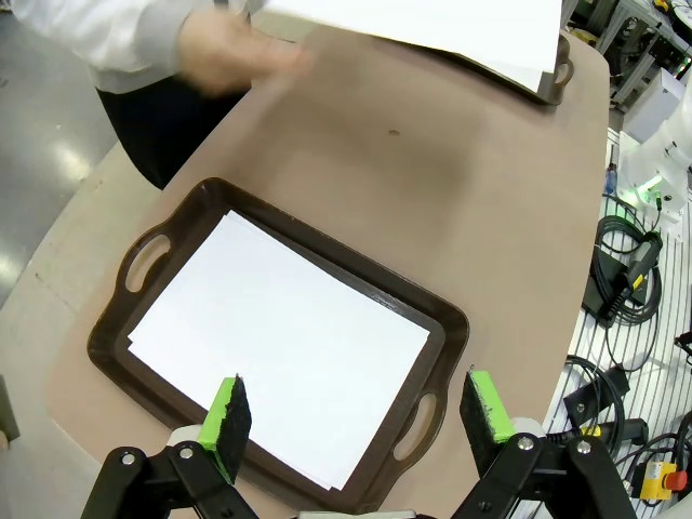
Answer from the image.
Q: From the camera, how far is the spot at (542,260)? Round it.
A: about 51 cm
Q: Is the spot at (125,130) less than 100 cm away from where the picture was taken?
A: yes
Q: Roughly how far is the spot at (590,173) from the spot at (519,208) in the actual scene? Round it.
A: about 19 cm
